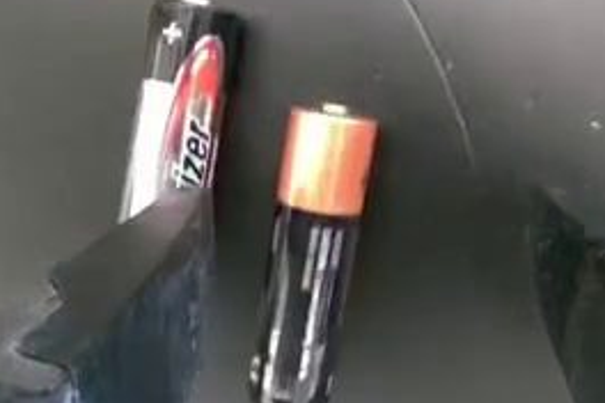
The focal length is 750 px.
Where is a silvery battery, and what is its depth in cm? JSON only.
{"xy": [191, 28], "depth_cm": 12.4}
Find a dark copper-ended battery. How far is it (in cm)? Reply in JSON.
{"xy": [328, 136], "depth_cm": 12.1}
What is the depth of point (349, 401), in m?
0.131
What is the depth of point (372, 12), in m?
0.128
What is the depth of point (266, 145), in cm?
13.1
